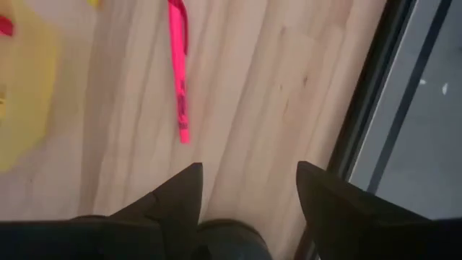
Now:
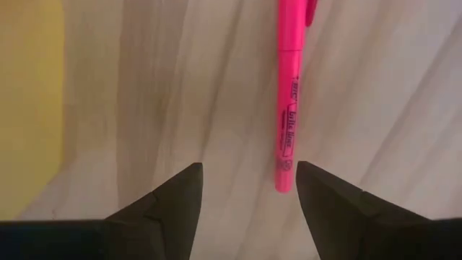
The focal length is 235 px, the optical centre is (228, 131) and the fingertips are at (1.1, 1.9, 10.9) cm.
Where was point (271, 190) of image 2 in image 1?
[178, 143]
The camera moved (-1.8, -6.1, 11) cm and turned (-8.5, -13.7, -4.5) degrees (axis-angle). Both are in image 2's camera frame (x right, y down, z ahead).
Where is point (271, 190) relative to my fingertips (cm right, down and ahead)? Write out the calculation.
Match in image 1: (178, 143)
Lens distortion: small
With the camera's turn undone = (178, 143) rotated by (8.5, 13.7, 4.5) degrees = (235, 106)
Shift in y = 106 - 190 = -84 px
Pixels from centre = 106 - 131 = -25 px
Depth = (focal length × move down - pixels from centre × move ahead) / shift = (235 × (-6.1) - (-25) × 11) / (-84) = (-1433.5 - (-275)) / (-84) = -1158.5 / (-84) = 13.8 cm
Right of the camera = (x - centre x) × depth / focal length = (271 - 228) × 13.8 / 235 = 2.5 cm
Down from the camera = (y - centre y) × depth / focal length = (190 - 131) × 13.8 / 235 = 3.5 cm
From the fingertips = (right, down, depth) - fingertips = (2.5, 3.5, 13.8) - (1.1, 1.9, 10.9) = (1.4, 1.6, 2.9) cm
Would closing now pinch that exact spot? no
